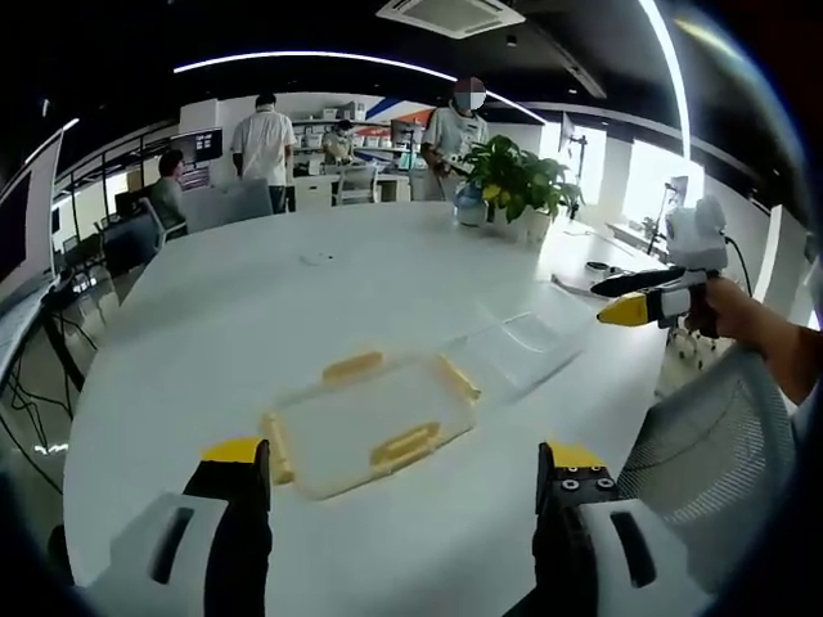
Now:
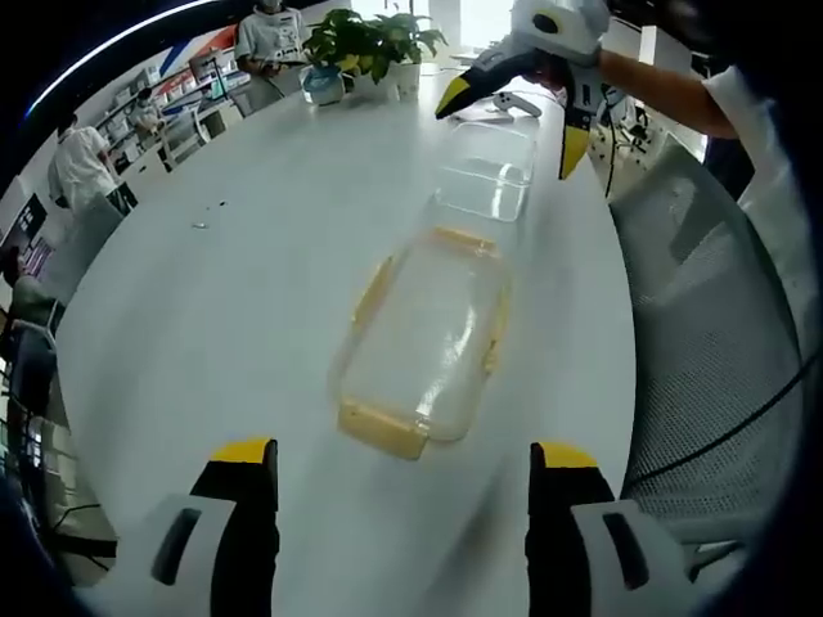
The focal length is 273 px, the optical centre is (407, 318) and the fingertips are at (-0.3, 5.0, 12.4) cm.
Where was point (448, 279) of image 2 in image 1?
[415, 396]
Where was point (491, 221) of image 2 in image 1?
[500, 378]
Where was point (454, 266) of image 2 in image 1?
[430, 391]
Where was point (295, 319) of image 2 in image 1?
[298, 355]
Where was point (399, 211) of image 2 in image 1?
[432, 332]
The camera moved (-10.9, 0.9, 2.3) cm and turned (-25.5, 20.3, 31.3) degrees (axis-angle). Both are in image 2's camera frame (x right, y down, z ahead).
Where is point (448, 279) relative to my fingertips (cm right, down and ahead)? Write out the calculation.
Same point in image 1: (415, 396)
Lens distortion: small
With the camera's turn undone = (415, 396) rotated by (25.5, -20.3, -31.3) degrees = (327, 289)
Shift in x = 327 - 448 = -121 px
Pixels from centre = 327 - 407 = -80 px
Depth = (focal length · move right - pixels from centre · move ahead) / shift = (273 · (-10.9) - (-80) · 2.3) / (-121) = (-2975.7 - (-184)) / (-121) = -2791.7 / (-121) = 23.1 cm
Right of the camera = (x - centre x) · depth / focal length = (448 - 407) · 23.1 / 273 = 3.5 cm
Down from the camera = (y - centre y) · depth / focal length = (279 - 318) · 23.1 / 273 = -3.3 cm
From the fingertips = (right, down, depth) - fingertips = (3.5, -3.3, 23.1) - (-0.3, 5.0, 12.4) = (3.8, -8.3, 10.7) cm
Between the fingers? no
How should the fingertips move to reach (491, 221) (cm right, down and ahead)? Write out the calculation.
Same point in image 1: (500, 378)
Lens distortion: small
With the camera's turn undone = (500, 378) rotated by (25.5, -20.3, -31.3) degrees = (388, 229)
Shift in x = 388 - 491 = -103 px
Pixels from centre = 388 - 407 = -19 px
Depth = (focal length · move right - pixels from centre · move ahead) / shift = (273 · (-10.9) - (-19) · 2.3) / (-103) = (-2975.7 - (-43.7)) / (-103) = -2932 / (-103) = 28.5 cm
Right of the camera ≈ 9.6 cm
Down from the camera ≈ -11.0 cm
From the fingertips = (right, down, depth) - fingertips = (9.6, -11.0, 28.5) - (-0.3, 5.0, 12.4) = (9.9, -16.0, 16.1) cm
Between the fingers? no
